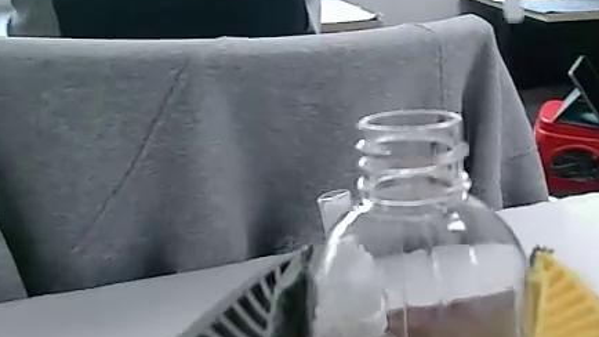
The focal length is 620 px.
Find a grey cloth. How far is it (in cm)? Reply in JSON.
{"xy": [106, 162], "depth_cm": 46.6}
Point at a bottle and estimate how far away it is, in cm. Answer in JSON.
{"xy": [418, 299], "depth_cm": 10.9}
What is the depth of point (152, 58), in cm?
45.2
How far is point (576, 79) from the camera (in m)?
1.674
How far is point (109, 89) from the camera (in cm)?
44.9
